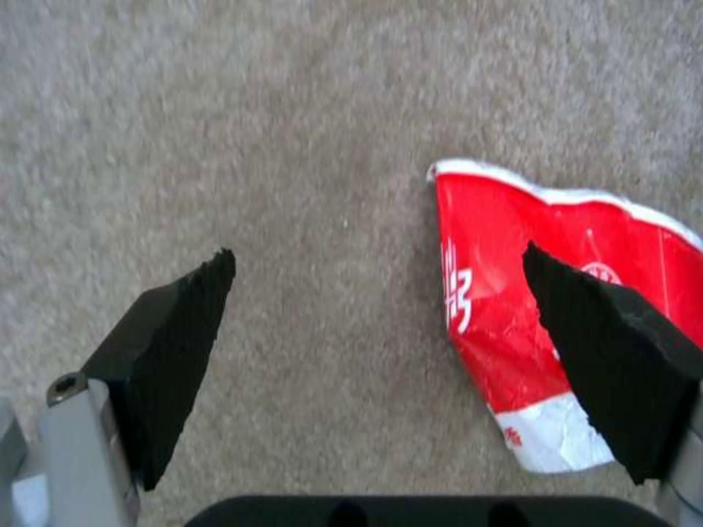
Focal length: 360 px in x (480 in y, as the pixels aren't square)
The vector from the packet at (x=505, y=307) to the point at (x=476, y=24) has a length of 10.4 cm.
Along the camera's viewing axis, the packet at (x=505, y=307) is 16.1 cm out.
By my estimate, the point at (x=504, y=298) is 16.2 cm from the camera.
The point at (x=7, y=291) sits 12.9 cm from the camera.
